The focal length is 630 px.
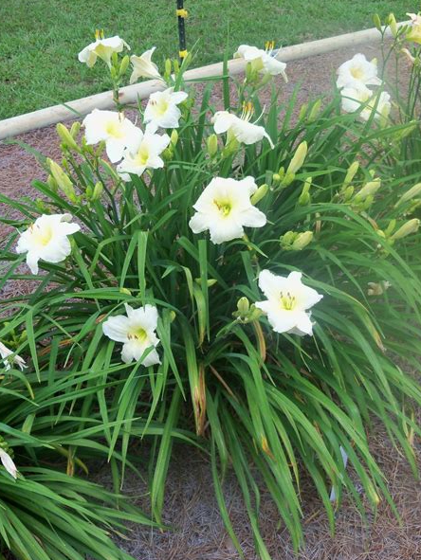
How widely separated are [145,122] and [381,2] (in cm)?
472

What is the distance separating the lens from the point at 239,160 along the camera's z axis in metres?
2.87

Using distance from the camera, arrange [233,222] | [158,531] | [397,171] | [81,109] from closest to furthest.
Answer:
1. [233,222]
2. [158,531]
3. [397,171]
4. [81,109]

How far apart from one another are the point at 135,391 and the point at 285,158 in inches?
37.7

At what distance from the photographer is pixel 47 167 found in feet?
6.73

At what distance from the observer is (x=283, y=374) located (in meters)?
2.02

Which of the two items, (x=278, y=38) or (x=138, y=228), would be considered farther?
(x=278, y=38)

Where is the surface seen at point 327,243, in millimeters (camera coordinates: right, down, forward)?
(380, -117, 2042)

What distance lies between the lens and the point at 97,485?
5.67 feet

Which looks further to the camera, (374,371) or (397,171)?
(397,171)

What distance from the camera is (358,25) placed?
17.4ft

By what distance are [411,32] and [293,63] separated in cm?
245

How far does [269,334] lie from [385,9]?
4.55 metres

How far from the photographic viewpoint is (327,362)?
2.06 meters

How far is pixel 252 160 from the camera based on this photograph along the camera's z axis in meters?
2.24

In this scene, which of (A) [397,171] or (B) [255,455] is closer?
(B) [255,455]

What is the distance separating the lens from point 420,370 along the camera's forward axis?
6.71 ft

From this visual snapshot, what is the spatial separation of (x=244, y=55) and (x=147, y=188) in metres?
0.52

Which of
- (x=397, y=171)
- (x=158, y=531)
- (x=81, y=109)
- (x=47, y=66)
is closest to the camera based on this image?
(x=158, y=531)

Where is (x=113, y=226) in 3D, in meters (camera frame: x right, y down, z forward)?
(-0.34, -0.18, 2.18)

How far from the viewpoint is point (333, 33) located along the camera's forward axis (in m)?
5.15

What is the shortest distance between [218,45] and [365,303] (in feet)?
11.3

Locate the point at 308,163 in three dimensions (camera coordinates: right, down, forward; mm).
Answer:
(334, -397, 2142)
